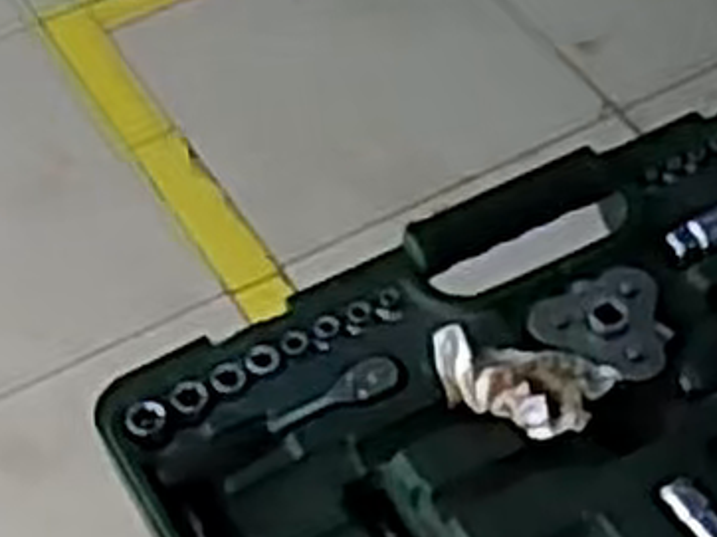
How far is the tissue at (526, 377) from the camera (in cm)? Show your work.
Endpoints: (432, 332), (620, 380)
Real size ≈ 10.3 cm
Size in the image = sqrt((620 - 432)^2 + (380 - 332)^2) = 194 px
Focal length ≈ 1520 px
Depth = focal length * real size / size in the image = 1520 * 10.3 / 194 = 80.7 cm
